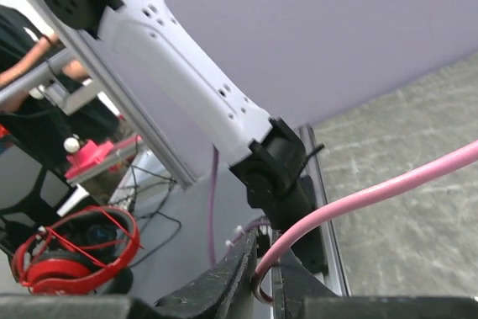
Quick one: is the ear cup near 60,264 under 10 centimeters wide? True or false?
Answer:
True.
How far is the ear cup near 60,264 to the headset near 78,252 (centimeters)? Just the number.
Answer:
3.1
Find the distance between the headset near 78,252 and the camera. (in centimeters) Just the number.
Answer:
51.3
